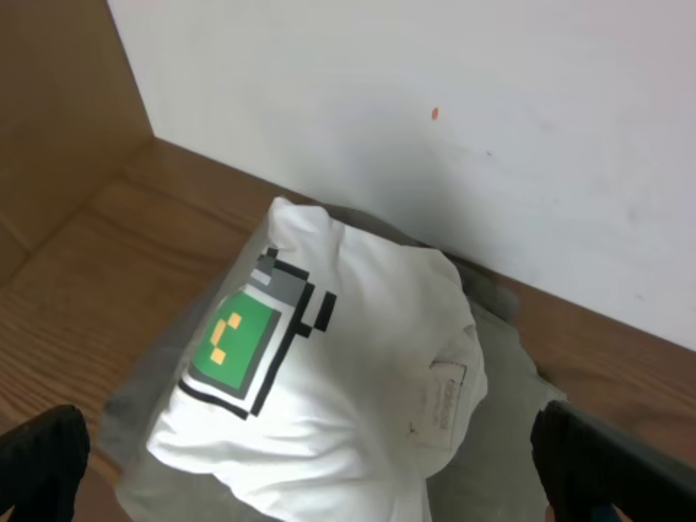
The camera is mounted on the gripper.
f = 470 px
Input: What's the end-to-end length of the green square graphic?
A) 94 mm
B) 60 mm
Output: B
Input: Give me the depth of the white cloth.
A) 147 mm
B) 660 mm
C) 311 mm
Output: C
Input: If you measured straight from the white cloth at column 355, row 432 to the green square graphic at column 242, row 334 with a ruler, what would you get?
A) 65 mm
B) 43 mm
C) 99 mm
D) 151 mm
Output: C
